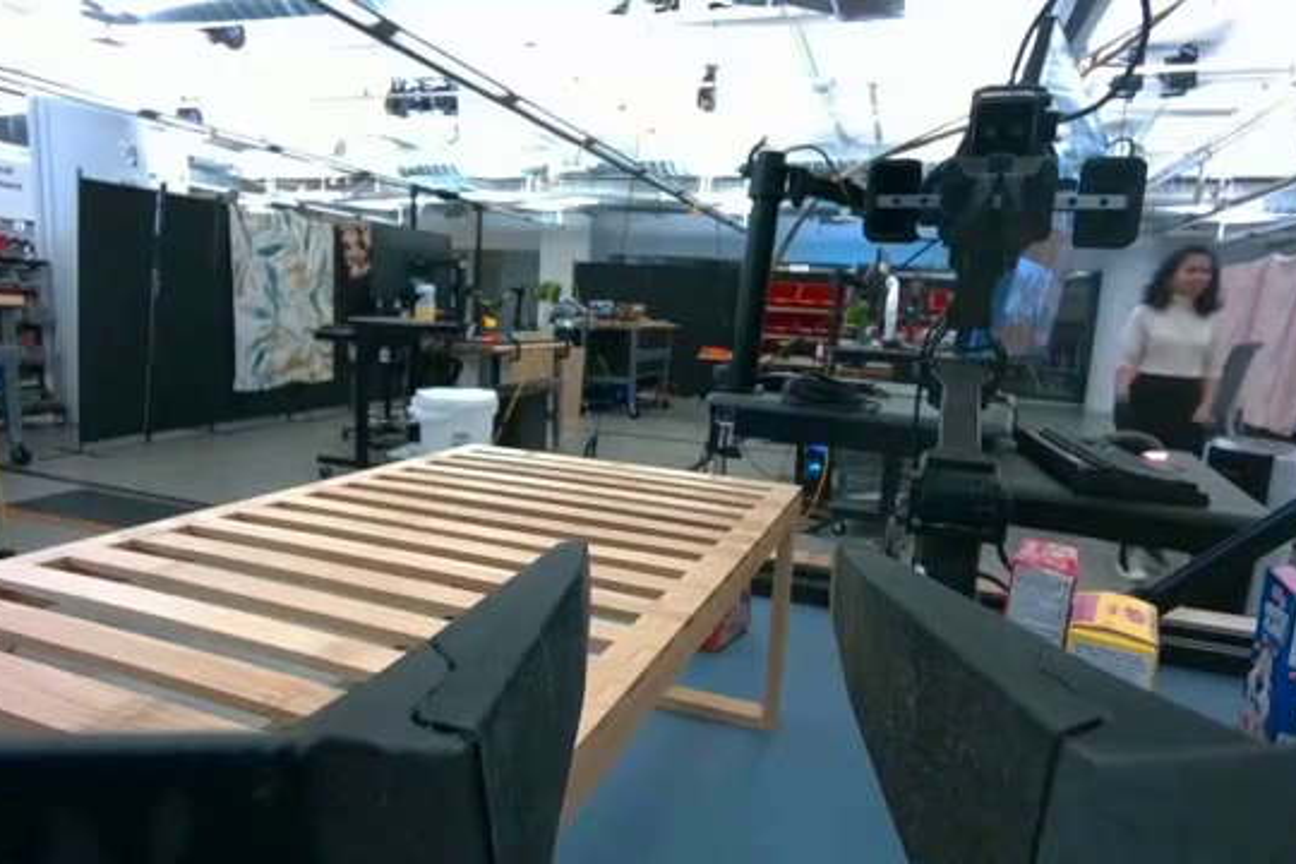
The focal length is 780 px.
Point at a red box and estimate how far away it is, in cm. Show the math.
Position in the image: (1045, 577)
Edge pixels: (1011, 585), (1072, 596)
Apparent span = √((1072 − 1011)² + (596 − 585)²) = 62 px
Real span ≈ 2.9 cm
Distance from the camera = focal length × real span / apparent span = 780 × 2.9 / 62 = 36.5 cm
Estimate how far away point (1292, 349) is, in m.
3.658
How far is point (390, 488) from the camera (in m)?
0.444
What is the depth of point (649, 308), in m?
4.835
